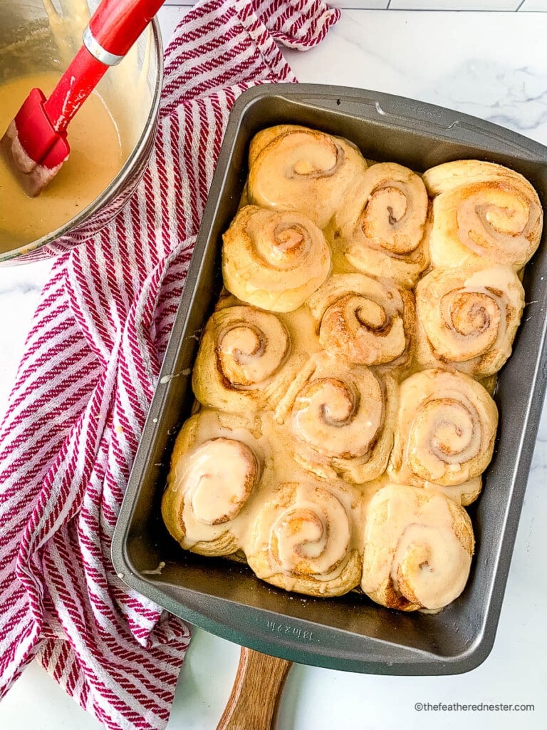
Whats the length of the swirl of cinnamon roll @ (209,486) 0.092m
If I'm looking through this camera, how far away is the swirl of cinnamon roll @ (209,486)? 0.659m
